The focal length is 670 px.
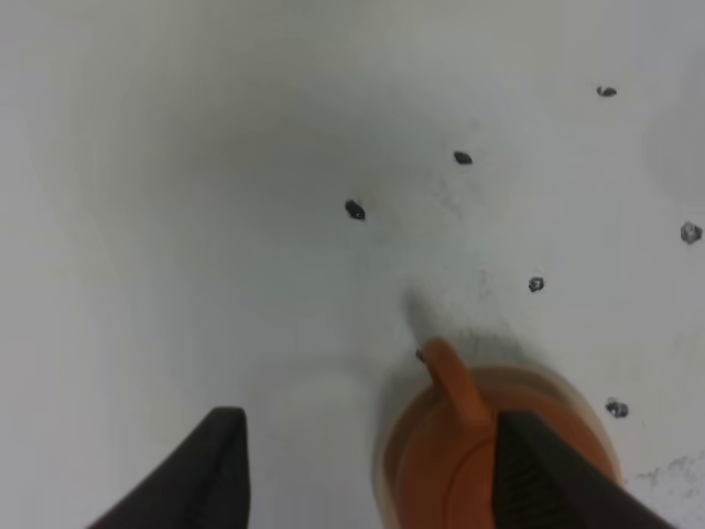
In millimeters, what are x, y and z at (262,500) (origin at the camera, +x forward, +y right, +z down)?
(298, -42, 104)

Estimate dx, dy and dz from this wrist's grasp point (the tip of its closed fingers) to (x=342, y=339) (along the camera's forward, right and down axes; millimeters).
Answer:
(185, -11, 4)

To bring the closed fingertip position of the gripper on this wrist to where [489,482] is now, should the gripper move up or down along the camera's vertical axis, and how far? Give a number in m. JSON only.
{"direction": "down", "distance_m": 0.047}

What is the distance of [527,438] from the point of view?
105 millimetres

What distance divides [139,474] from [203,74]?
0.625 ft

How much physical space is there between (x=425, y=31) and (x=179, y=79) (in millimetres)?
124

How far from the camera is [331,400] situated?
30.5 centimetres

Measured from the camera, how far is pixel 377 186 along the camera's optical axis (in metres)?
0.321

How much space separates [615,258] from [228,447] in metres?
0.257

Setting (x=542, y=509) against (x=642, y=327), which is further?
(x=642, y=327)

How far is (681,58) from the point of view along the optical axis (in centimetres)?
33.3

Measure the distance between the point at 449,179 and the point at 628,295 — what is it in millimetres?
99

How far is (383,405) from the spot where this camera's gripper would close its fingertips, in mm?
184

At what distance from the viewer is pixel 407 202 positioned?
1.049 feet

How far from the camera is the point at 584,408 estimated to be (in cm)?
30.4

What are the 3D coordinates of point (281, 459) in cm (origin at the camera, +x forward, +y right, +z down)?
(30.1, -3.4, 8.6)

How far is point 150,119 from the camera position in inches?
12.85

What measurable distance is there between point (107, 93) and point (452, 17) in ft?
0.571

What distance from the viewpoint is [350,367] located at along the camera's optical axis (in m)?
0.307

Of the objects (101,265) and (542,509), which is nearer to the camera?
(542,509)

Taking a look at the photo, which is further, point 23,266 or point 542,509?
point 23,266

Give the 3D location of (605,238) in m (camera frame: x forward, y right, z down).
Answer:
(0.318, 0.117, -0.014)

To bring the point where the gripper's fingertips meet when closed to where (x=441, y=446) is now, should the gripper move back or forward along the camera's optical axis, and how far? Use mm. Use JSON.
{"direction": "forward", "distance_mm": 134}

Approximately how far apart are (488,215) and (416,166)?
0.136 feet

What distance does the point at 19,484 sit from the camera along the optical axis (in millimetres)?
298
